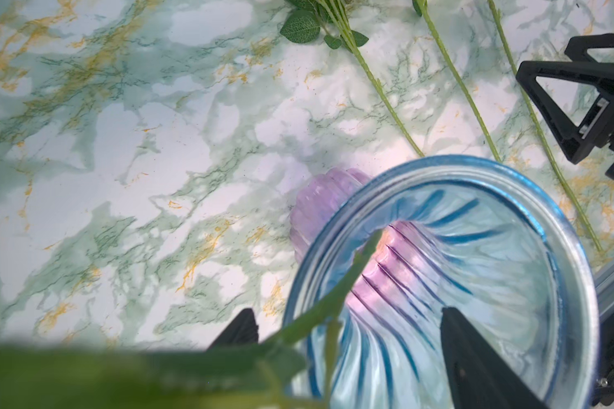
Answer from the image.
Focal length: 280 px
Input: Could you estimate how far the green stem at pixel x=582, y=216 is from the fingertips of the gripper?
Output: My estimate: 40 cm.
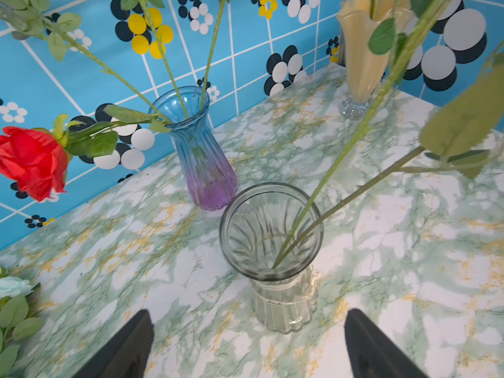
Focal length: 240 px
Input: Could you estimate how far the long pale green flower stem at pixel x=440, y=2 is from the fingertips of the gripper?
Output: My estimate: 20 cm.
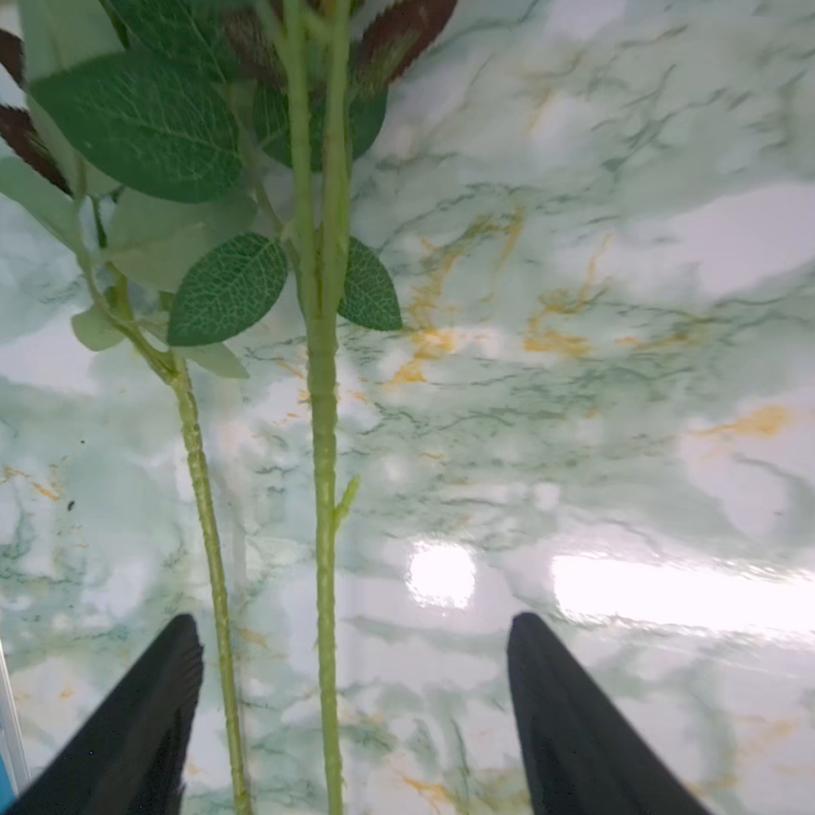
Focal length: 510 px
Input: Could you estimate how far the stem at pixel x=183, y=376 is from the fingertips of the gripper?
Output: My estimate: 9 cm.
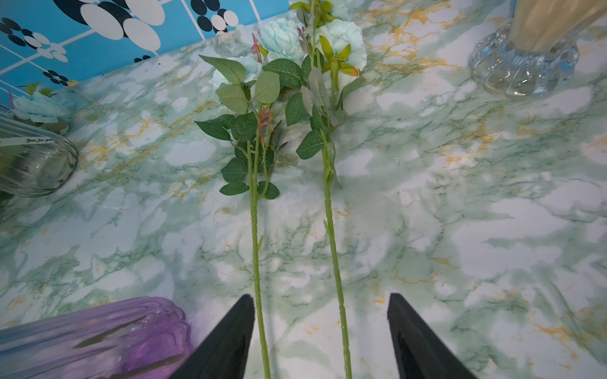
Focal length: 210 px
Input: Could you estimate how far the flower stem at pixel x=327, y=167 is from the fingertips of the gripper?
Output: My estimate: 14 cm.
